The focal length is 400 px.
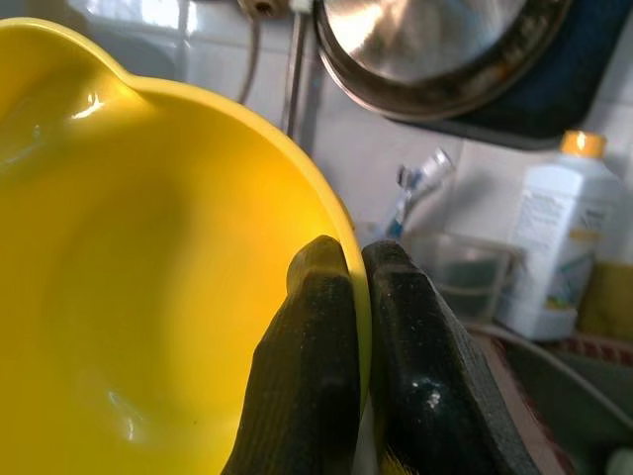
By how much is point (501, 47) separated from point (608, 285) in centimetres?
31.6

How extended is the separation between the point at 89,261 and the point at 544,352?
0.456 m

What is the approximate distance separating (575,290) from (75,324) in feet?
1.576

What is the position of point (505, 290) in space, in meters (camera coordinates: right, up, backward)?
(0.219, -0.069, -0.461)

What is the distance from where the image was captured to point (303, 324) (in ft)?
0.205

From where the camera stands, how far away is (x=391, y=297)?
69 mm

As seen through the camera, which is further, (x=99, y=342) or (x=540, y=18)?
(x=540, y=18)

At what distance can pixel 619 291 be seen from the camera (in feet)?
1.582

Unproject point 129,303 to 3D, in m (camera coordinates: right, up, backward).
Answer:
(-0.065, -0.025, -0.138)

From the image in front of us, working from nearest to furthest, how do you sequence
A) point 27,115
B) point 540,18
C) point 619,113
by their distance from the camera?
point 27,115
point 540,18
point 619,113

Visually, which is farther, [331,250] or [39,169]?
[39,169]

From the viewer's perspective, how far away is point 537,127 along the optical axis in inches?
17.90

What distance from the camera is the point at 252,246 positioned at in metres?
0.126

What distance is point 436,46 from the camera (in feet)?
1.351

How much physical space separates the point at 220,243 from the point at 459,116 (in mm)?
414

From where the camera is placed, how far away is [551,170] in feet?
1.412

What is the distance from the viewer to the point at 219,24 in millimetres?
523

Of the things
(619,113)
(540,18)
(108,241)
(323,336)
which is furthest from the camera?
(619,113)

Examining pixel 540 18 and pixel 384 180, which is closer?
pixel 540 18

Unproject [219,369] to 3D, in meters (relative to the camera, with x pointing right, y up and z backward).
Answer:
(-0.033, -0.046, -0.132)

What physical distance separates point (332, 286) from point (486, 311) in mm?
413

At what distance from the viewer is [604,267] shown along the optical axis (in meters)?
0.482

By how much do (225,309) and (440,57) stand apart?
383 millimetres
